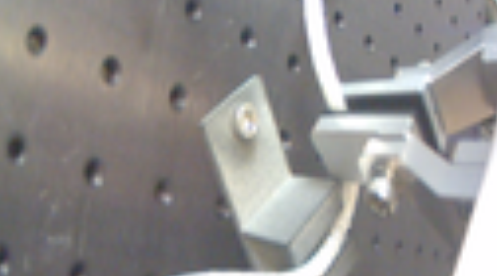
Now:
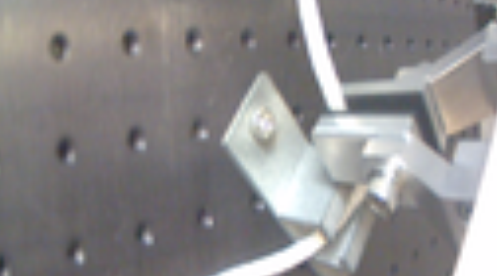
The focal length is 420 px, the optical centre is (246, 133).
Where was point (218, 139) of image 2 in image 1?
[198, 119]
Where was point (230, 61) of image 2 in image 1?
[226, 48]
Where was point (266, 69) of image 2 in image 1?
[261, 74]
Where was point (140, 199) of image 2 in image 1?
[99, 133]
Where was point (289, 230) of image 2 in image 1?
[252, 255]
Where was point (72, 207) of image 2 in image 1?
[28, 102]
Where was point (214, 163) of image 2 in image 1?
[187, 141]
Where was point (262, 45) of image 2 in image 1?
[262, 50]
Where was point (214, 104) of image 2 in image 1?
[200, 81]
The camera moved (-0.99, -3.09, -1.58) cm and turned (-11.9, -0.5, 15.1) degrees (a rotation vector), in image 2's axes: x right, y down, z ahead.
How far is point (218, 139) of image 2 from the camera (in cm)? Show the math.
Match in image 1: (198, 119)
Lens distortion: small
With the camera's turn undone = (198, 119) rotated by (11.9, 0.5, -15.1) degrees = (187, 44)
Parallax in y = 44 - 139 = -95 px
Pixels from centre = 44 - 133 = -89 px
Depth = (focal length × move down - pixels from centre × move ahead) / parallax = (420 × (-3.09) - (-89) × (-1.58)) / (-95) = (-1297.8 - 140.62) / (-95) = -1438.42 / (-95) = 15.1 cm
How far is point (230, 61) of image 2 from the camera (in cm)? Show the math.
Match in image 1: (226, 48)
Lens distortion: too large to triangulate
Depth by eye ≈ 16.3 cm
